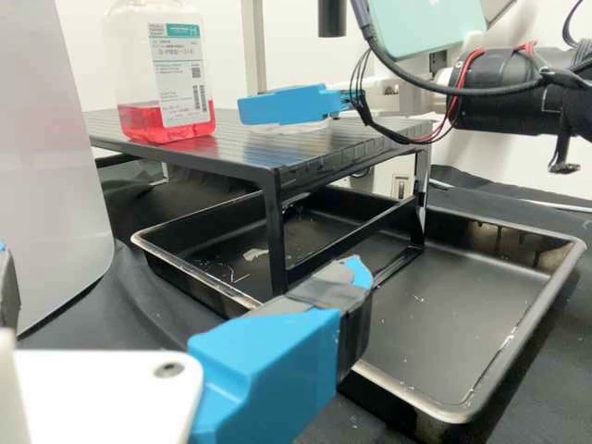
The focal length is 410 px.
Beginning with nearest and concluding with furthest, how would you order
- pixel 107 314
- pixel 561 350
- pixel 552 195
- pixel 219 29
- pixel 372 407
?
pixel 372 407 < pixel 561 350 < pixel 107 314 < pixel 552 195 < pixel 219 29

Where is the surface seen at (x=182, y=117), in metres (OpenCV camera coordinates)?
(-0.108, -0.104, 0.405)

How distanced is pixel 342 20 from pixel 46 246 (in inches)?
21.46

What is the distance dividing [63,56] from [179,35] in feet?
0.377

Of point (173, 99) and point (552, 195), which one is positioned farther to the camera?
point (552, 195)

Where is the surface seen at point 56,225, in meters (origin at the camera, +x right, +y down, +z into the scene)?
(-0.231, 0.002, 0.408)

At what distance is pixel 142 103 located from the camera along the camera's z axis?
1.286ft

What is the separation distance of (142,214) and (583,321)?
24.23 inches

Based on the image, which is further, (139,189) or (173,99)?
(139,189)

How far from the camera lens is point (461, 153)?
816 mm

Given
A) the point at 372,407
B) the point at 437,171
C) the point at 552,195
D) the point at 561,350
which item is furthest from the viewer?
the point at 437,171

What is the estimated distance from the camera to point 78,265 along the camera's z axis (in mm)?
437

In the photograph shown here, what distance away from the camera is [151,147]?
393mm

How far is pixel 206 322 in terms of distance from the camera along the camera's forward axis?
0.400 m

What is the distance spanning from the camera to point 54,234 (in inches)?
15.97

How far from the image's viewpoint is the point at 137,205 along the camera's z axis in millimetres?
740

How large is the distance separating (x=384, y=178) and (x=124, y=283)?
0.435m

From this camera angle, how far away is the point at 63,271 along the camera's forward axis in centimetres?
42.0

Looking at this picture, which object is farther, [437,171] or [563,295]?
[437,171]

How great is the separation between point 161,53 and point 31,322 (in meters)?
0.277

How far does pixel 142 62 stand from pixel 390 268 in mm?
330

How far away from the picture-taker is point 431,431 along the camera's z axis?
24.2 cm

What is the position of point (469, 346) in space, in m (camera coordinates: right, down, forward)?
(0.148, 0.104, 0.352)
